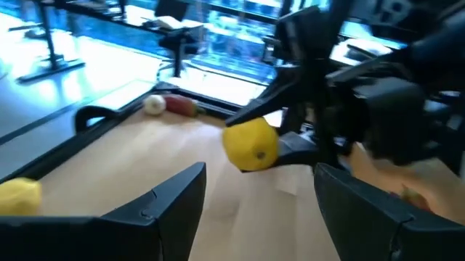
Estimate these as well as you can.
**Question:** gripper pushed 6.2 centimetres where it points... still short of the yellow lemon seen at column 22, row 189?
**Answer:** yes

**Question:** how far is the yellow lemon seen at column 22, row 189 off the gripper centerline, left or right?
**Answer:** 26.0 centimetres to the left

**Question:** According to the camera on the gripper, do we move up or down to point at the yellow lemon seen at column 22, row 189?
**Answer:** down

